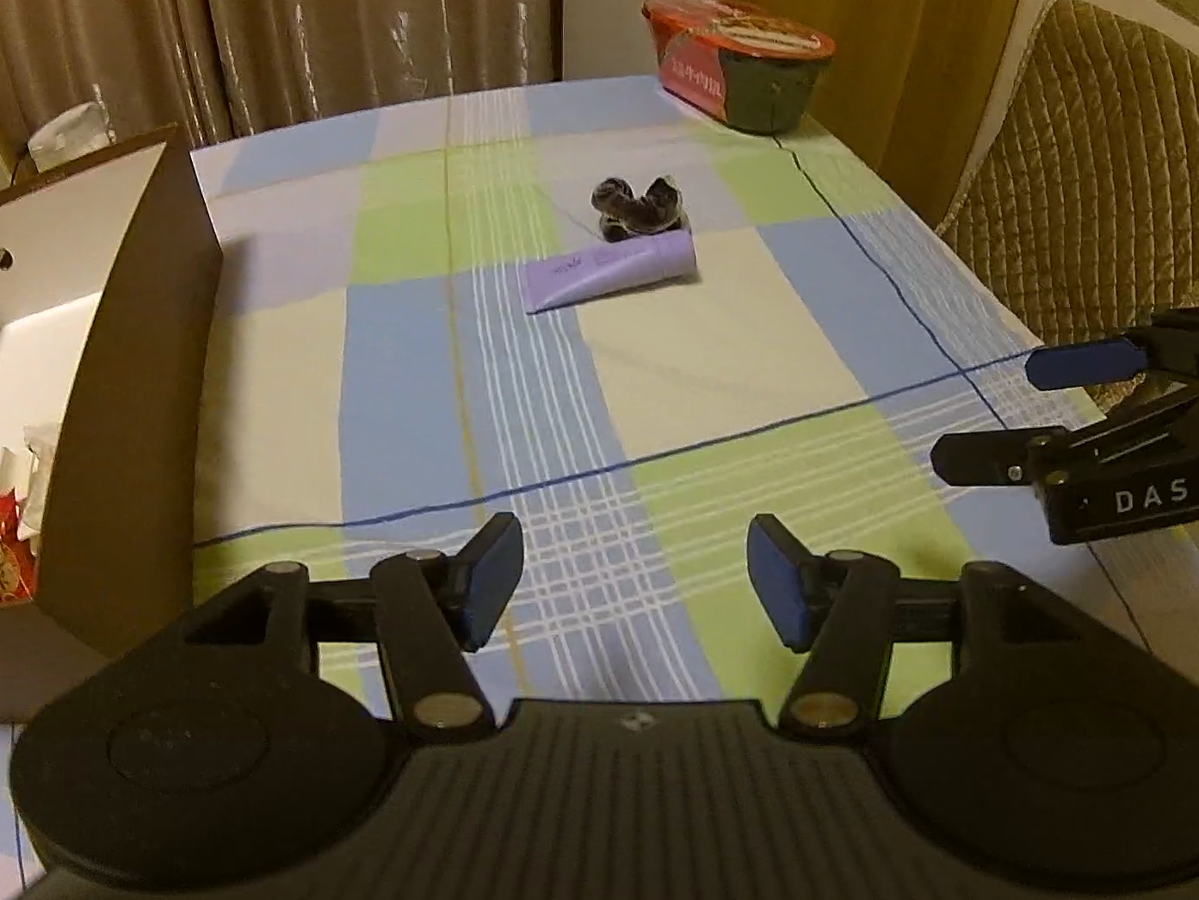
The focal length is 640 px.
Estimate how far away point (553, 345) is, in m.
0.37
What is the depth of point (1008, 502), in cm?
30.6
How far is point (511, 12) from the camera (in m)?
1.30
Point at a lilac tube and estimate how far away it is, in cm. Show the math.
Position in the image: (555, 282)
Opposite edges: (522, 290), (693, 248)
Size in pixels = √((693 − 522)² + (290 − 248)²) = 176 px
True size ≈ 11.1 cm
Depth = focal length × true size ÷ size in pixels = 640 × 11.1 ÷ 176 = 40.4 cm
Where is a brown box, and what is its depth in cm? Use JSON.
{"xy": [91, 332], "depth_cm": 19.4}
